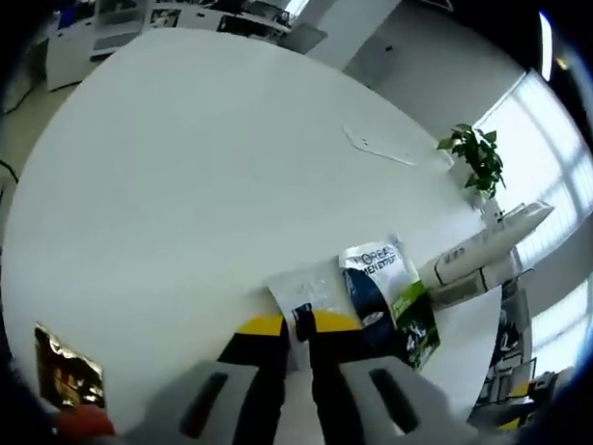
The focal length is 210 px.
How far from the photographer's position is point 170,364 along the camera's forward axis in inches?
3.03

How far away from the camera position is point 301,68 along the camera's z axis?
461 millimetres

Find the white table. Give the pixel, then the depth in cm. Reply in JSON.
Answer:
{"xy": [196, 162], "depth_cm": 15.1}

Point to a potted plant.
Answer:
(476, 156)

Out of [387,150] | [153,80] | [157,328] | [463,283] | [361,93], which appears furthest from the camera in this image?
[361,93]

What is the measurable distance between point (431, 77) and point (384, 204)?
2.809 m

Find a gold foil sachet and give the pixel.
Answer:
(70, 369)

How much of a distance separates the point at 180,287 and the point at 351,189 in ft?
0.662

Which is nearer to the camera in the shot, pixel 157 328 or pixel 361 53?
pixel 157 328

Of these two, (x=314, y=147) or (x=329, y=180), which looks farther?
(x=314, y=147)

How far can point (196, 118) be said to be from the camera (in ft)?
0.574

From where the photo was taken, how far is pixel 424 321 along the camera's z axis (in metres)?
0.173

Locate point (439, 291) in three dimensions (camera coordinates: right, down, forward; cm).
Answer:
(15.8, 7.6, 17.5)

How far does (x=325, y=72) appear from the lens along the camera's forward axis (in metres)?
0.562

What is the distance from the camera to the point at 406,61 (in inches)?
72.34

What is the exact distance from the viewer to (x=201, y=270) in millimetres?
115

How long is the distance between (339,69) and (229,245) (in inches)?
115.30

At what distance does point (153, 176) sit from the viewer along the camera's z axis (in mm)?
126

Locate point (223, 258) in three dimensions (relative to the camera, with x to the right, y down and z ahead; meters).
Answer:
(-0.048, 0.023, 0.126)

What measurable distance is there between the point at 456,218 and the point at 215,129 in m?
0.611

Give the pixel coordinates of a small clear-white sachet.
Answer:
(310, 292)
